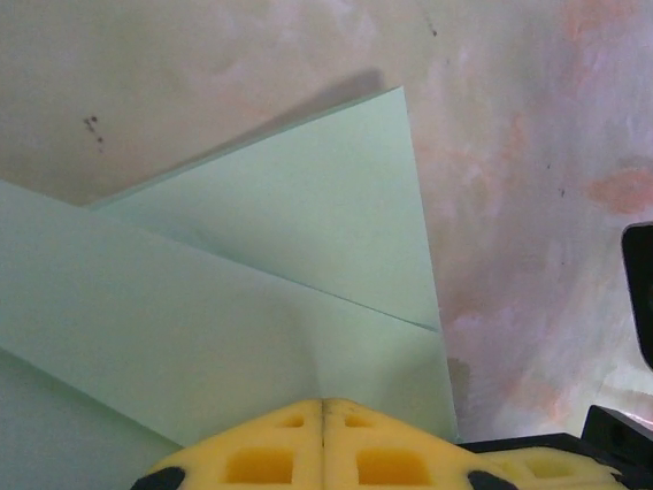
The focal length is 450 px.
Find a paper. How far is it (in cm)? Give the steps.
Location: (189, 339)
Endpoints: (164, 435), (225, 259)
Apparent size = sqrt((225 - 164)**2 + (435 - 259)**2) = 186 px
Actual size ~ 3.0 cm
Distance from the camera = focal length * actual size / apparent size = 450 * 3.0 / 186 = 7.3 cm
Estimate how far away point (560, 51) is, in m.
0.149
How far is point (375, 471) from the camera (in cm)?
7.2
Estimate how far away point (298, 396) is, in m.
0.090
